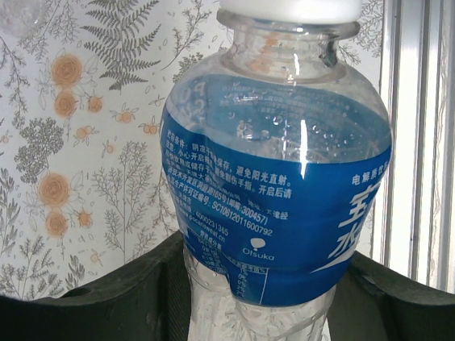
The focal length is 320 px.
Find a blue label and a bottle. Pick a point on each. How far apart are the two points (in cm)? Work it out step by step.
Blue label: pixel (273, 223), depth ~ 7.0 cm
Bottle: pixel (277, 140), depth ~ 6.6 cm
Difference in the image plane ~ 1.8 cm
Depth difference = 7.0 - 6.6 = 0.4 cm
Total distance = sqrt(difference in the image plane**2 + depth difference**2) = sqrt(1.8**2 + 0.4**2) = 1.8 cm
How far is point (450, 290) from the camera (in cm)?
33.4
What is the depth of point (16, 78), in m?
0.392
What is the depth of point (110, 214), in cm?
37.6
